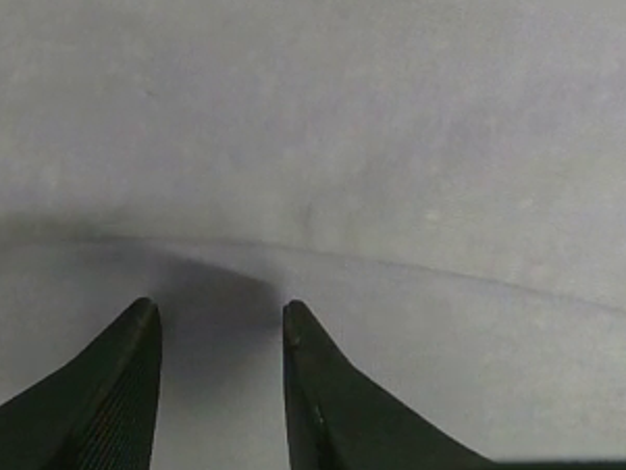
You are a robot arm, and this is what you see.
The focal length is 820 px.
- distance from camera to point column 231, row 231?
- 152 mm
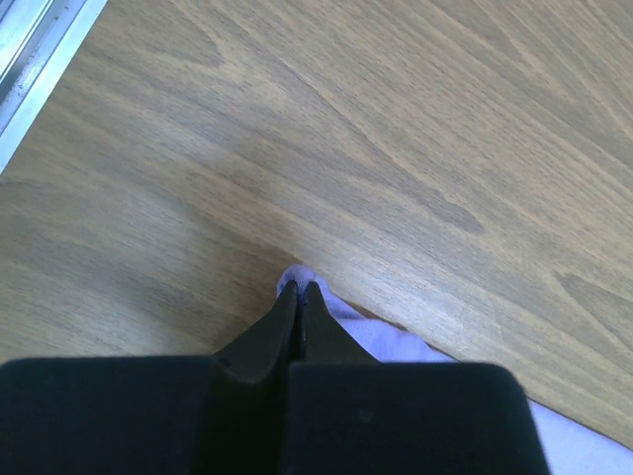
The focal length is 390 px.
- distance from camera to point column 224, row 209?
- 154 mm
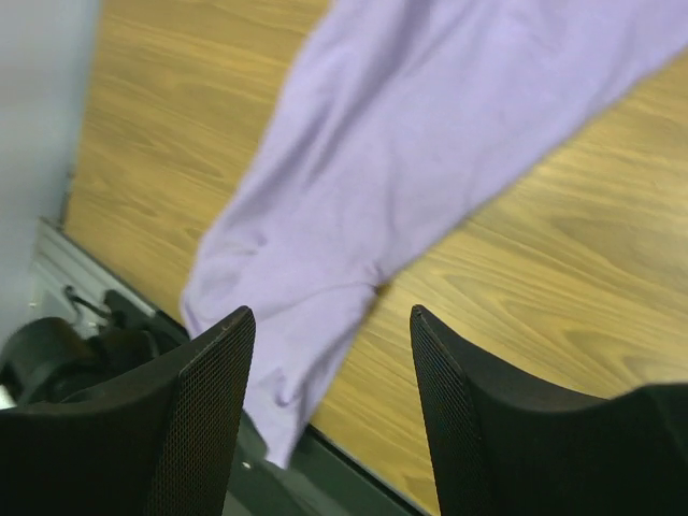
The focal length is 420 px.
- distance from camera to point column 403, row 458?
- 347 mm
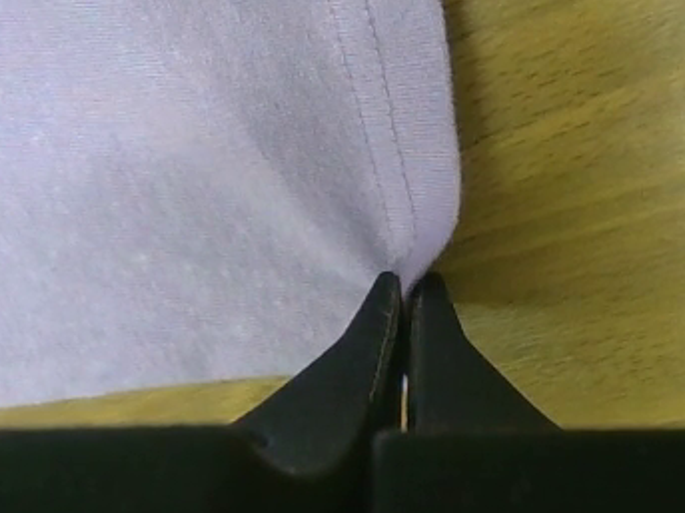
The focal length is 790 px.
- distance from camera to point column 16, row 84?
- 153 mm
